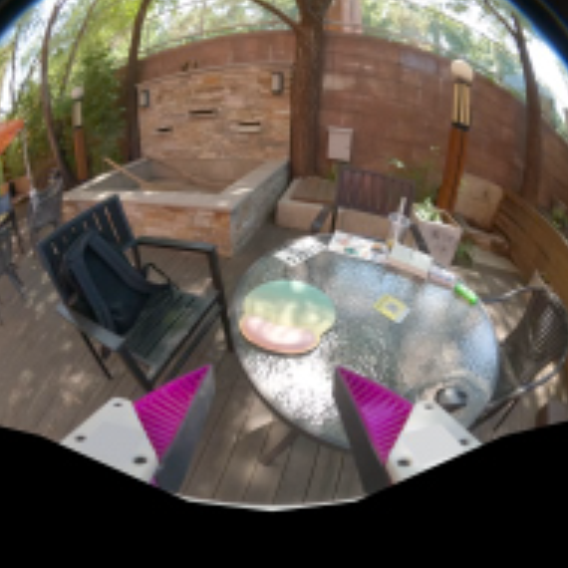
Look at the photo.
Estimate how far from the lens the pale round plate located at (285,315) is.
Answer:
613 millimetres
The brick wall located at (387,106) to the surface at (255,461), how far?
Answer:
3882 millimetres
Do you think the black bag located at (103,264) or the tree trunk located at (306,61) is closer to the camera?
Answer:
the black bag
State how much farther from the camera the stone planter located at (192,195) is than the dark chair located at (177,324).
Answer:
1059 millimetres
